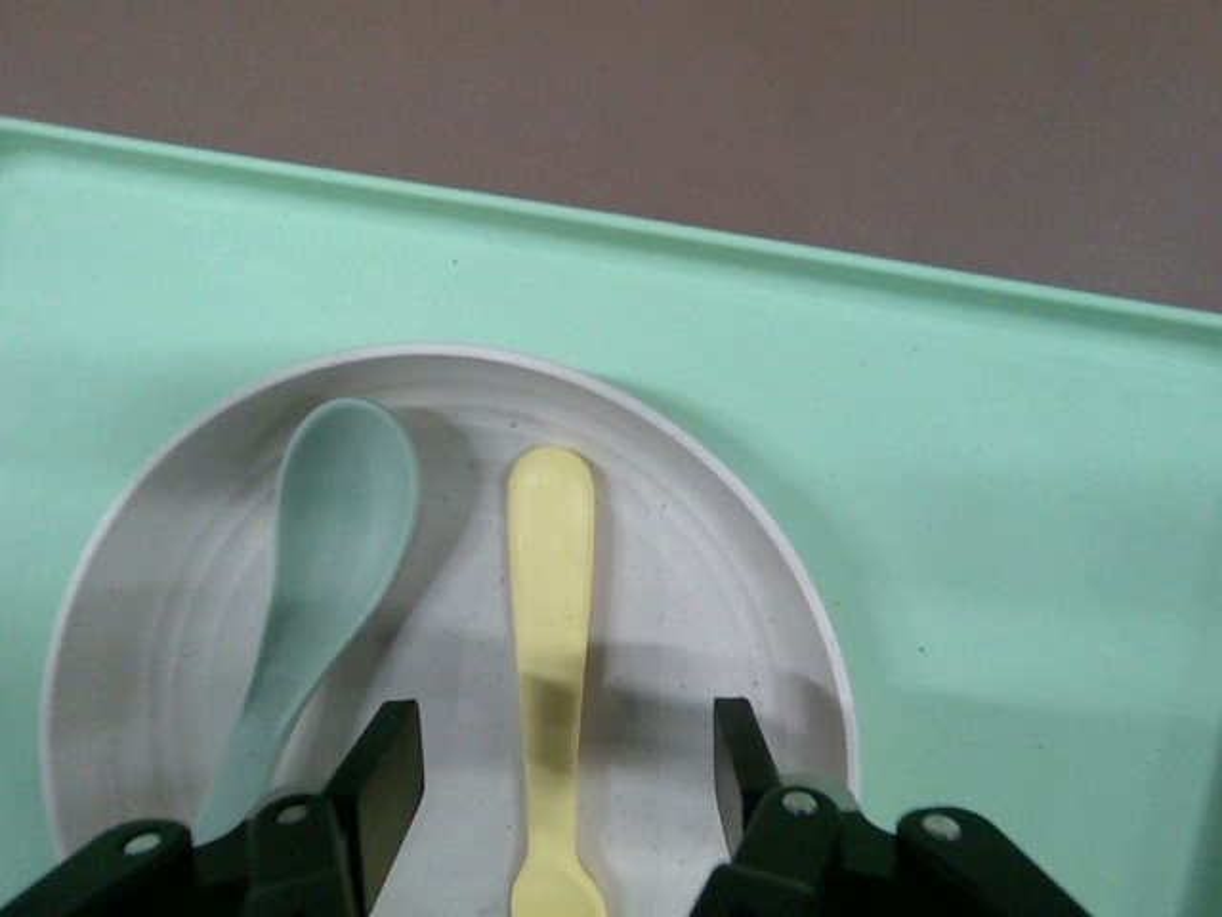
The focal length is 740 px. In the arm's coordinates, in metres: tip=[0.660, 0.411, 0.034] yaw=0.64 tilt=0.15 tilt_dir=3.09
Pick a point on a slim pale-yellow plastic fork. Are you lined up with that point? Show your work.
Slim pale-yellow plastic fork: at (550, 652)
Going straight down, the gripper lands at: (583, 694)
Offset right in the picture ≈ -0.009 m
Offset up in the picture ≈ 0.010 m
Picture right, in the arm's axes = (cos(yaw), sin(yaw)) = (cos(0.64), sin(0.64)) = (0.802, 0.597)
Picture up, in the arm's axes = (-sin(yaw), cos(yaw)) = (-0.597, 0.802)
Move = offset right × picture right + offset up × picture up = -0.009 × (0.802, 0.597) + 0.010 × (-0.597, 0.802) = (-0.013, 0.003) m
Target = tip + move = (0.660, 0.411) + (-0.013, 0.003) = (0.647, 0.414) m
Length of the move = √((-0.013)² + 0.003²) = 0.013 m
Lined up (within 0.02 m)? 0.013 < 0.02, so yes
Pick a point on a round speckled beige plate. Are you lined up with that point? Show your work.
Round speckled beige plate: at (707, 575)
Going straight down, the gripper lands at: (583, 694)
Offset right in the picture ≈ 0.031 m
Offset up in the picture ≈ 0.029 m
Picture right, in the arm's axes = (cos(yaw), sin(yaw)) = (cos(0.64), sin(0.64)) = (0.802, 0.597)
Picture up, in the arm's axes = (-sin(yaw), cos(yaw)) = (-0.597, 0.802)
Move = offset right × picture right + offset up × picture up = 0.031 × (0.802, 0.597) + 0.029 × (-0.597, 0.802) = (0.008, 0.042) m
Target = tip + move = (0.660, 0.411) + (0.008, 0.042) = (0.668, 0.453) m
Length of the move = √(0.008² + 0.042²) = 0.043 m
Lined up (within 0.02 m)? 0.043 ≥ 0.02, so no
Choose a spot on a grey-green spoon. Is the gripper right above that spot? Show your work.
Grey-green spoon: at (316, 575)
Going straight down, the gripper lands at: (583, 694)
Offset right in the picture ≈ -0.065 m
Offset up in the picture ≈ 0.031 m
Picture right, in the arm's axes = (cos(yaw), sin(yaw)) = (cos(0.64), sin(0.64)) = (0.802, 0.597)
Picture up, in the arm's axes = (-sin(yaw), cos(yaw)) = (-0.597, 0.802)
Move = offset right × picture right + offset up × picture up = -0.065 × (0.802, 0.597) + 0.031 × (-0.597, 0.802) = (-0.071, -0.014) m
Target = tip + move = (0.660, 0.411) + (-0.071, -0.014) = (0.589, 0.397) m
Length of the move = √((-0.071)² + (-0.014)²) = 0.072 m
Lined up (within 0.02 m)? 0.072 ≥ 0.02, so no
